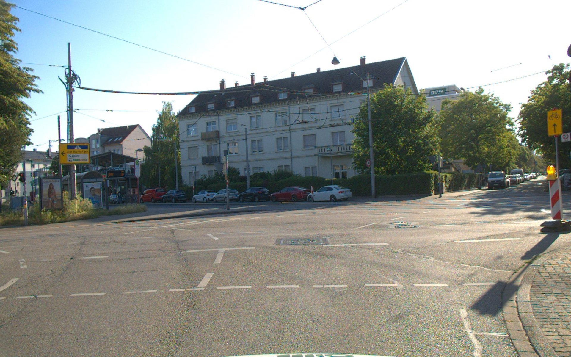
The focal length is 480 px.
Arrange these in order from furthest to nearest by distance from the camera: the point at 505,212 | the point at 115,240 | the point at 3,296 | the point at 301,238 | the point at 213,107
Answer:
the point at 213,107
the point at 505,212
the point at 115,240
the point at 301,238
the point at 3,296

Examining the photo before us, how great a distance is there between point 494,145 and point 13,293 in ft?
245

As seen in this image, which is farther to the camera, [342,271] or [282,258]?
[282,258]

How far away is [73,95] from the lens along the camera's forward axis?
3000 centimetres

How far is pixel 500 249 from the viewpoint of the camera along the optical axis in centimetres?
971

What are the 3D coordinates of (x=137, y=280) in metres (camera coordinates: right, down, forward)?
(-2.46, 1.62, 7.73)

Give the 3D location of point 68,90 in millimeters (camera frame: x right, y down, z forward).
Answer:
(-13792, -5024, 29880)

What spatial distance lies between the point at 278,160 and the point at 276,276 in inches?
2480

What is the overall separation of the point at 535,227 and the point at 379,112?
1335 inches

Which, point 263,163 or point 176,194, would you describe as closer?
point 176,194

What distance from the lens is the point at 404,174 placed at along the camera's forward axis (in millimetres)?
41530

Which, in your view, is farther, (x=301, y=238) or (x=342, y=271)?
(x=301, y=238)

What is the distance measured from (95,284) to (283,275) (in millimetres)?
3007

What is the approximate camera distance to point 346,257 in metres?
9.30

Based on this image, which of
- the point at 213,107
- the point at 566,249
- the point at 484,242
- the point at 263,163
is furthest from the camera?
the point at 213,107

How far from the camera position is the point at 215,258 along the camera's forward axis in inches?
374

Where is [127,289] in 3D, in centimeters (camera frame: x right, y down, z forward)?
(-245, 163, 724)

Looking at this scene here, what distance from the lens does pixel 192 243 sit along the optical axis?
40.2 ft

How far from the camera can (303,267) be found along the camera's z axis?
8.36 m

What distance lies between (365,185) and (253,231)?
99.9 feet

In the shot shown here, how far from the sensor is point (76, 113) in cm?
3036

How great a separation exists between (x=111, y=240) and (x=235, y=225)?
177 inches

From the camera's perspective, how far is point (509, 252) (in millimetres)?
9400
